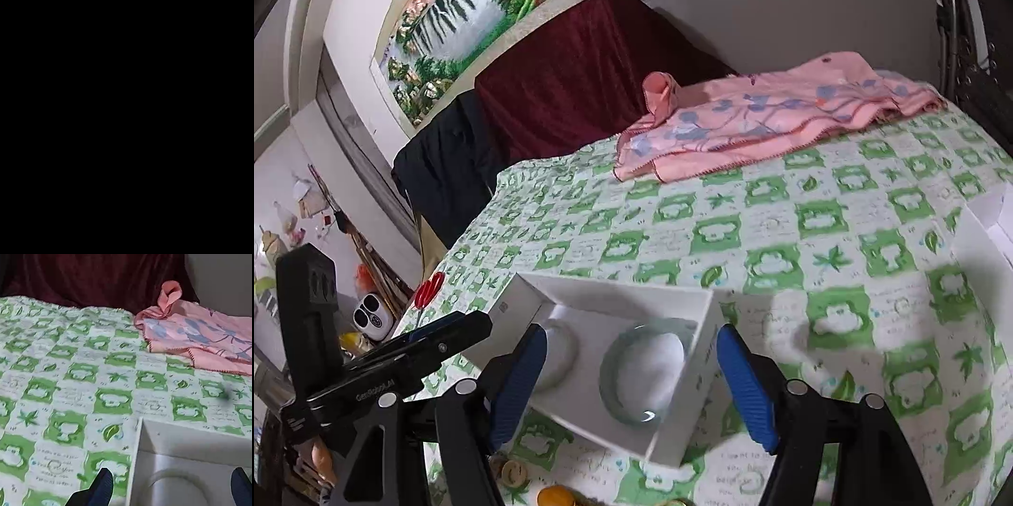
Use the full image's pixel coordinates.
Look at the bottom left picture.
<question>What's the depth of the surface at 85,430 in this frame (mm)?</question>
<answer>211 millimeters</answer>
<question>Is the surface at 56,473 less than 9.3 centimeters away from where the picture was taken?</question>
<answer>no</answer>
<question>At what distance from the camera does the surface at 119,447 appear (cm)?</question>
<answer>19.7 centimeters</answer>
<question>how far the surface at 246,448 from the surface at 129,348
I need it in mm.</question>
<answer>245 millimeters</answer>
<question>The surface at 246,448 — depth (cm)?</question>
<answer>17.0 centimeters</answer>
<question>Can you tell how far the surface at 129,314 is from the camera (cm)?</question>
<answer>47.5 centimeters</answer>
